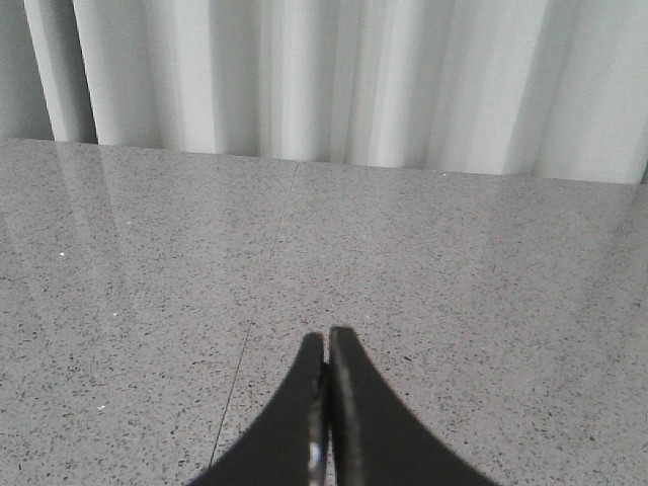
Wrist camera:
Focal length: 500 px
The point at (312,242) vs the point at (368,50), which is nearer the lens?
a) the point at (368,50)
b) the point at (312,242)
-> b)
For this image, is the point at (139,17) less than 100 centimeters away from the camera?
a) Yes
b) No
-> a)
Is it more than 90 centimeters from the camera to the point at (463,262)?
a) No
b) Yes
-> a)
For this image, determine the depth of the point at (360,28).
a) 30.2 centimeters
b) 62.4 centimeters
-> b)
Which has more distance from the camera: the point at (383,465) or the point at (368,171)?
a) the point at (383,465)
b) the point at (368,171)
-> b)
